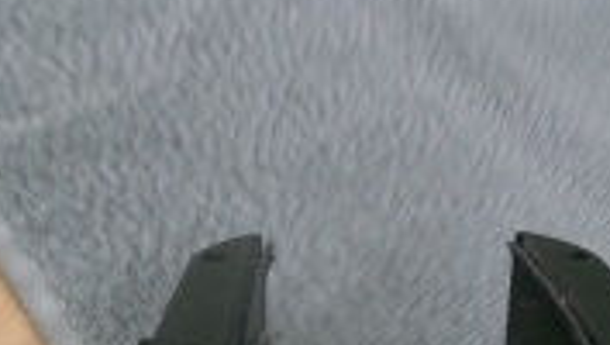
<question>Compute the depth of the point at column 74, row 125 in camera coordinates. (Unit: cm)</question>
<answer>It's 13.5 centimeters away.</answer>
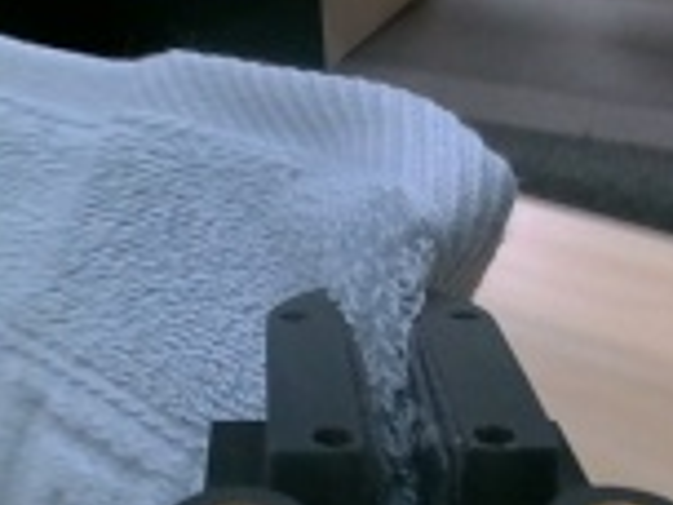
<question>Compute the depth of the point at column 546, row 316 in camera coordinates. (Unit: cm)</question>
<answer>It's 40.6 centimeters away.</answer>
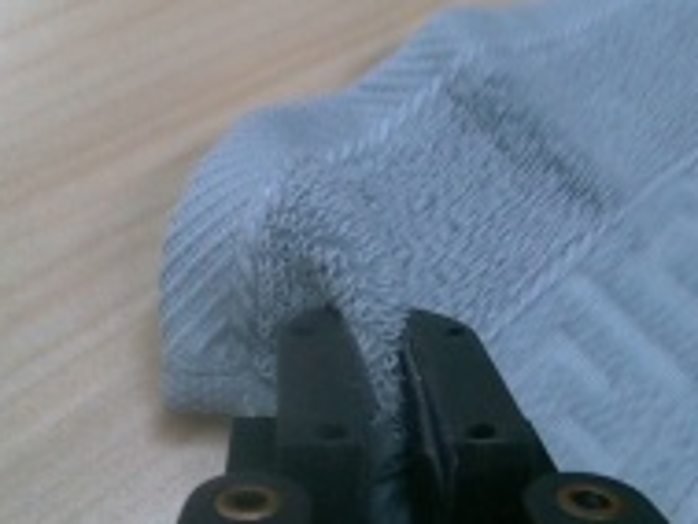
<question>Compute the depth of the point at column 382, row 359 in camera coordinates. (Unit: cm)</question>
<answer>It's 10.1 centimeters away.</answer>
